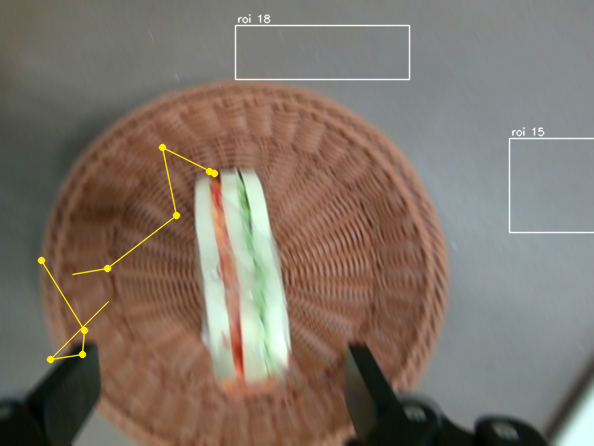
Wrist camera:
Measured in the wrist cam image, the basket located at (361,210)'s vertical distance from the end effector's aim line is 2.7 cm up.
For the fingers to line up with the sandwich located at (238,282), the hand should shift 0.1 cm to the right.
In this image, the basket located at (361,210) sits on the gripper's right.
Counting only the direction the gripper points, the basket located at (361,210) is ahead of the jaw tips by 18.1 cm.
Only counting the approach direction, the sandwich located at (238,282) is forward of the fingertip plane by 9.7 cm.
